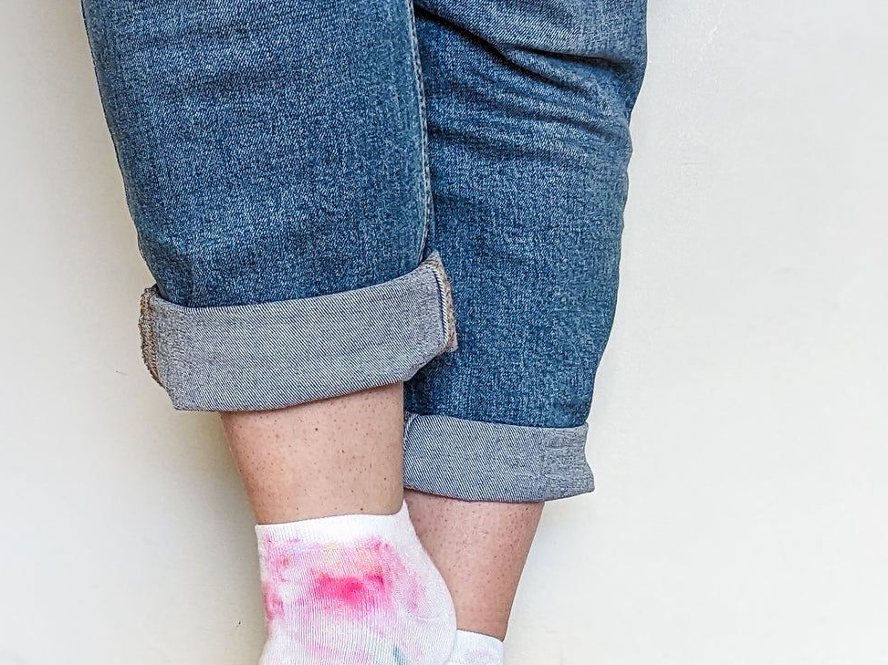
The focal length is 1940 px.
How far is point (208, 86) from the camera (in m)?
0.83
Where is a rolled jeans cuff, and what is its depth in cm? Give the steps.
Position in the image: (298, 345)
Opposite edges: (147, 362), (453, 320)
Span in pixels = √((453 - 147)² + (362 - 320)²) = 309 px
Real span ≈ 13.8 cm
Distance from the camera = focal length · real span / span in pixels = 1940 · 13.8 / 309 = 86.6 cm
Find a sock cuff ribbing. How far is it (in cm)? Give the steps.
Position in the image: (339, 529)
Opposite edges: (257, 535), (412, 526)
Span in pixels = √((412 - 257)² + (535 - 526)²) = 155 px
Real span ≈ 7.3 cm
Distance from the camera = focal length · real span / span in pixels = 1940 · 7.3 / 155 = 91.4 cm
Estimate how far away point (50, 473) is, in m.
1.16
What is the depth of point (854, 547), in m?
1.12
